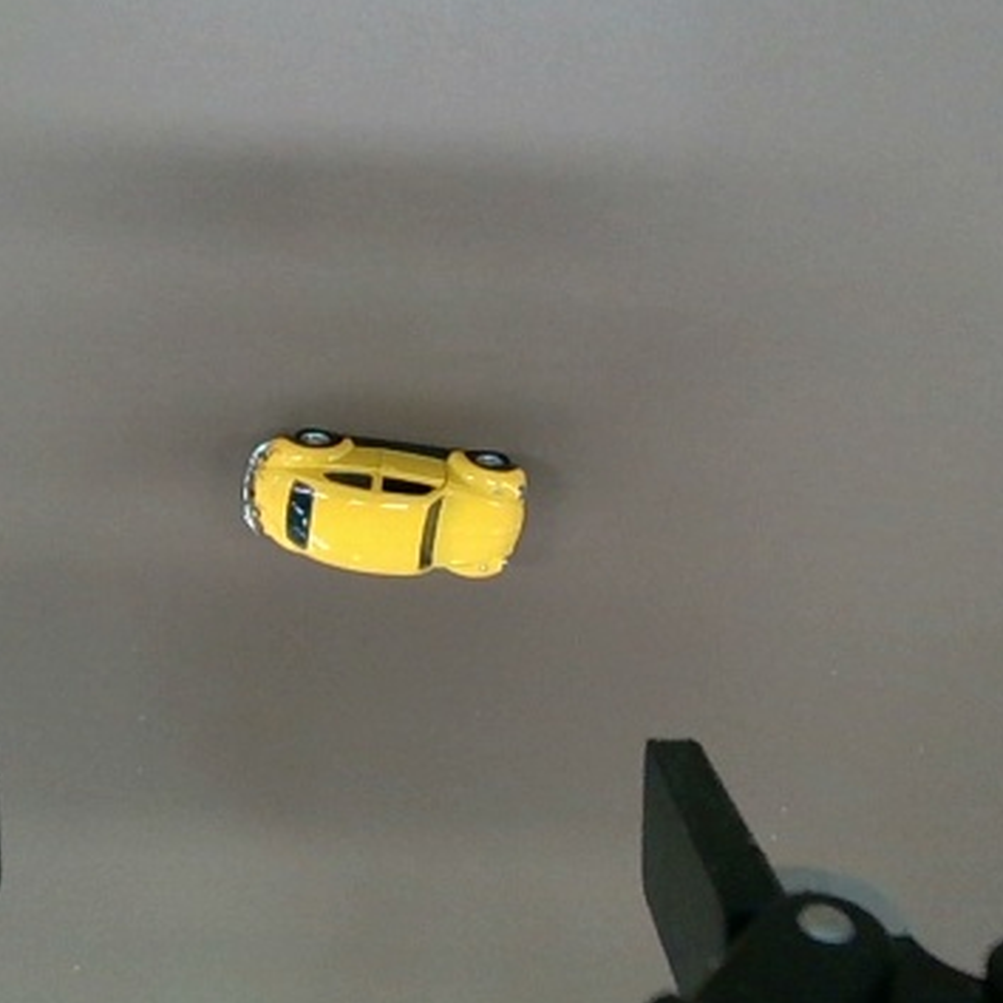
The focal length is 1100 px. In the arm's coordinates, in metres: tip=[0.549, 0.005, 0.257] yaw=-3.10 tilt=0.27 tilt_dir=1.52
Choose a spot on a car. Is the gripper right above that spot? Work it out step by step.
Car: at (381, 508)
Where the gripper would land: (382, 264)
Error right in the picture ≈ -0.001 m
Error up in the picture ≈ -0.082 m
Picture right, in the arm's axes = (cos(yaw), sin(yaw)) = (cos(-3.10), sin(-3.10)) = (-0.999, -0.042)
Picture up, in the arm's axes = (-sin(yaw), cos(yaw)) = (0.042, -0.999)
Move = error right * picture right + error up * picture up = -0.001 * (-0.999, -0.042) + (-0.082) * (0.042, -0.999) = (-0.002, 0.082) m
Goal = tip + move = (0.549, 0.005) + (-0.002, 0.082) = (0.547, 0.087) m
Distance to move = sqrt((-0.002)^2 + 0.082^2) = 0.082 m
Lined up (within 0.02 m)? 0.082 >= 0.02, so no
